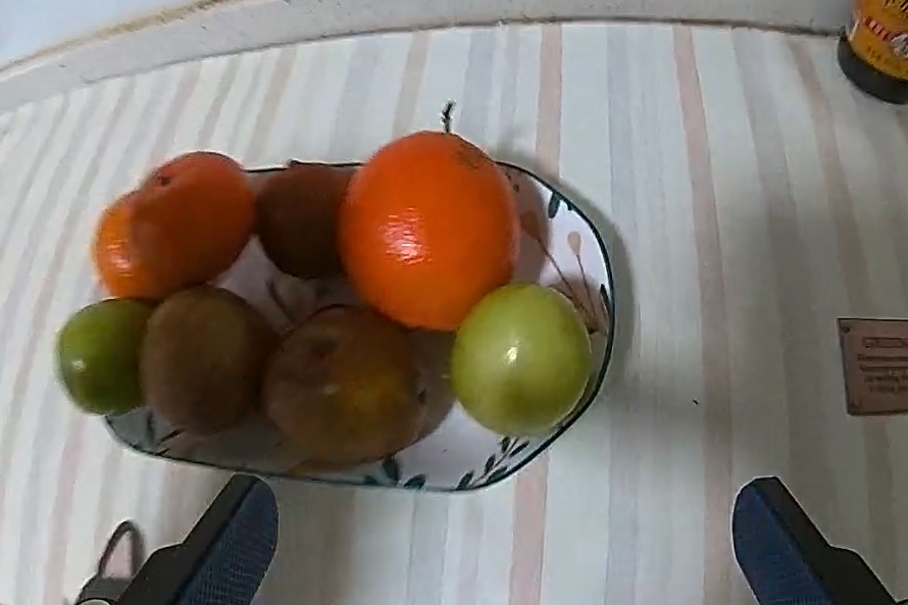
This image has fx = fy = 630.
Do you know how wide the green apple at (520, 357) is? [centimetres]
5.0 cm
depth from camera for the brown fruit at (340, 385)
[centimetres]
22.4 cm
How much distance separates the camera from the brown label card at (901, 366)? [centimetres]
26.1 cm
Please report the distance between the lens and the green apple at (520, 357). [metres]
0.217 m
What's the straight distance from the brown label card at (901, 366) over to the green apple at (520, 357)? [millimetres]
192 mm
